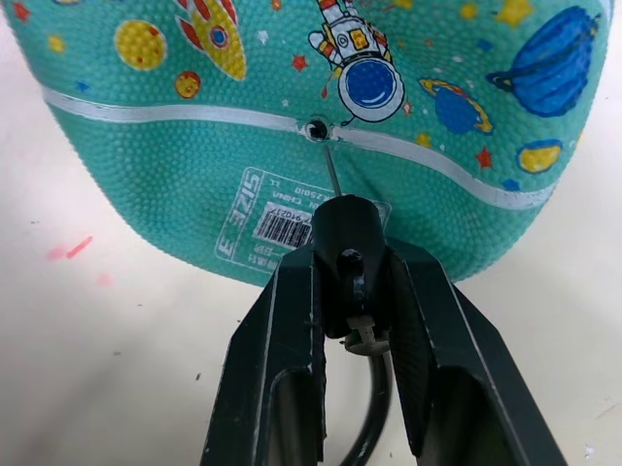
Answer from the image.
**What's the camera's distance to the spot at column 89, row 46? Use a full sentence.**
Relative to the camera, the spot at column 89, row 46 sits at a depth of 92 millimetres.

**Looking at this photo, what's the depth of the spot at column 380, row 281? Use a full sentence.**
The spot at column 380, row 281 lies at roughly 81 millimetres from the camera.

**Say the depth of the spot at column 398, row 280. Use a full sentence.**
In this image, the depth of the spot at column 398, row 280 is roughly 79 millimetres.

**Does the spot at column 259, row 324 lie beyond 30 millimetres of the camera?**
yes

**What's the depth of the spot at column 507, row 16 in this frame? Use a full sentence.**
The depth of the spot at column 507, row 16 is 65 millimetres.

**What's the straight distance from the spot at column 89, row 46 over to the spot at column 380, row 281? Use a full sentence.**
The vector from the spot at column 89, row 46 to the spot at column 380, row 281 has a length of 89 millimetres.

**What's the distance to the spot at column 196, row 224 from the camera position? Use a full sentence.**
The distance between the lens and the spot at column 196, row 224 is 122 millimetres.

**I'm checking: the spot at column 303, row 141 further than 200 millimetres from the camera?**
no

